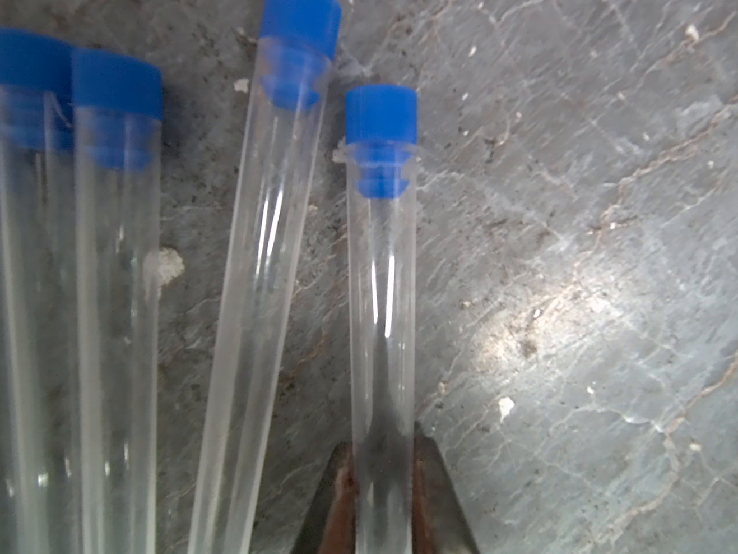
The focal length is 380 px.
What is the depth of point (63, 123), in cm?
7.8
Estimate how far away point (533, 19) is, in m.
0.086
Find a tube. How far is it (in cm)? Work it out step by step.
Location: (253, 372)
Edges: (223, 289), (290, 299)
Apparent span = √((290 − 223)² + (299 − 289)²) = 68 px
Actual span ≈ 1.6 cm
Depth = focal length × actual span ÷ apparent span = 380 × 1.6 ÷ 68 = 8.9 cm
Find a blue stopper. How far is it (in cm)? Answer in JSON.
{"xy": [115, 82], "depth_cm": 7.4}
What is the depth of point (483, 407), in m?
0.096
